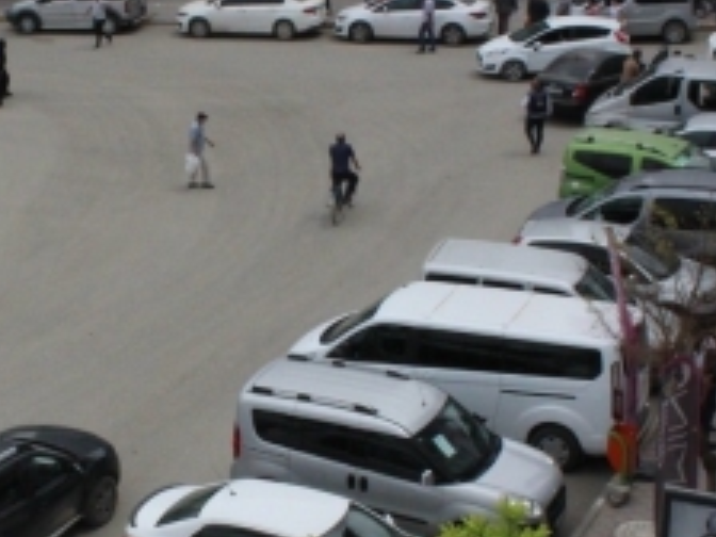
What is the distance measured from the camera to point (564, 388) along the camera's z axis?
19582 mm

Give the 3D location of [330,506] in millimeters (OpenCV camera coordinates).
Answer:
(-255, 2192, 16334)

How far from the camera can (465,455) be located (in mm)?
18056

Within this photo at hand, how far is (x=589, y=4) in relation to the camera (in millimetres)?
40860

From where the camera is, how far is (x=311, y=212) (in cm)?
2929

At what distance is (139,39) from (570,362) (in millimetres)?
26852

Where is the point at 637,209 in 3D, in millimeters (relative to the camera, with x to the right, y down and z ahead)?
(3749, -799, 24753)

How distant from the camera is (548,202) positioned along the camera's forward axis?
28.3 m

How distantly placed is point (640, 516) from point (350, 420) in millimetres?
3285

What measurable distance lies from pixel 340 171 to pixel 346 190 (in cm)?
49

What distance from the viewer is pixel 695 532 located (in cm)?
1561

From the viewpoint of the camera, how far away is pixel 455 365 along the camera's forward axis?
65.4ft

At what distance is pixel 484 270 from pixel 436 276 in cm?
60

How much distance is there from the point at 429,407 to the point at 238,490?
2.50m

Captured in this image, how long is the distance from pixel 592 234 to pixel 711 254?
1.58 metres

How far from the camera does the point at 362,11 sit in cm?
4251

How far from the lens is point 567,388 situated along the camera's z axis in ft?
64.2

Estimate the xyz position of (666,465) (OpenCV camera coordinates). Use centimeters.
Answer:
(290, 187, 1734)
